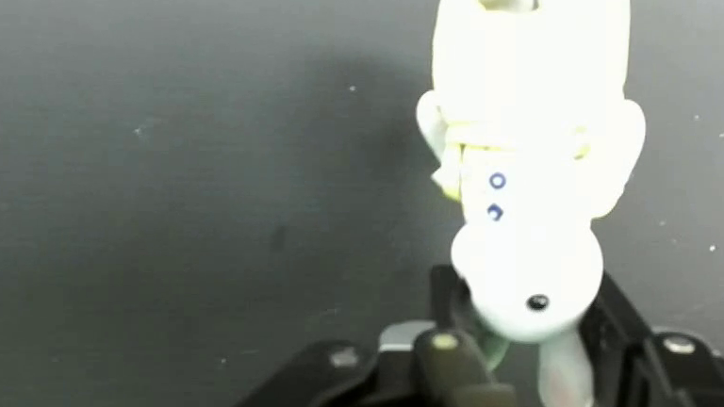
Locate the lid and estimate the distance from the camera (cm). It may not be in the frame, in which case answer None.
None

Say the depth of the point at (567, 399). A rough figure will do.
15 centimeters from the camera.

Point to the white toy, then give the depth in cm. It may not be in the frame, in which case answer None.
(531, 83), 14 centimeters

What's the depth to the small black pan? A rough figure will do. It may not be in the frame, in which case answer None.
None

